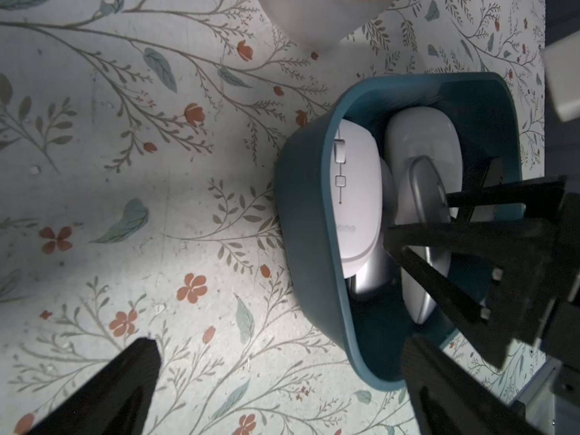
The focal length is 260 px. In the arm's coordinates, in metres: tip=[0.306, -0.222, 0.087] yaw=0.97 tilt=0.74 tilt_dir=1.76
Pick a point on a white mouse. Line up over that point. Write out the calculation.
White mouse: at (356, 164)
Spot straight below the gripper: (211, 295)
Offset right in the image ~ 0.076 m
Offset up in the image ~ 0.073 m
Image right, in the arm's axes = (cos(yaw), sin(yaw)) = (cos(0.97), sin(0.97)) = (0.565, 0.825)
Image up, in the arm's axes = (-sin(yaw), cos(yaw)) = (-0.825, 0.565)
Move = offset right * image right + offset up * image up = 0.076 * (0.565, 0.825) + 0.073 * (-0.825, 0.565) = (-0.017, 0.104) m
Target = tip + move = (0.306, -0.222) + (-0.017, 0.104) = (0.289, -0.118) m
Length of the move = sqrt((-0.017)**2 + 0.104**2) = 0.105 m
Lined up already (within 0.02 m)? 0.105 >= 0.02, so no
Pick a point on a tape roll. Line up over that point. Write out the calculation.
Tape roll: at (317, 4)
Spot straight below the gripper: (211, 295)
Offset right in the image ~ 0.050 m
Offset up in the image ~ 0.160 m
Image right, in the arm's axes = (cos(yaw), sin(yaw)) = (cos(0.97), sin(0.97)) = (0.565, 0.825)
Image up, in the arm's axes = (-sin(yaw), cos(yaw)) = (-0.825, 0.565)
Move = offset right * image right + offset up * image up = 0.050 * (0.565, 0.825) + 0.160 * (-0.825, 0.565) = (-0.104, 0.132) m
Target = tip + move = (0.306, -0.222) + (-0.104, 0.132) = (0.202, -0.090) m
Length of the move = sqrt((-0.104)**2 + 0.132**2) = 0.168 m
Lined up already (within 0.02 m)? 0.168 >= 0.02, so no
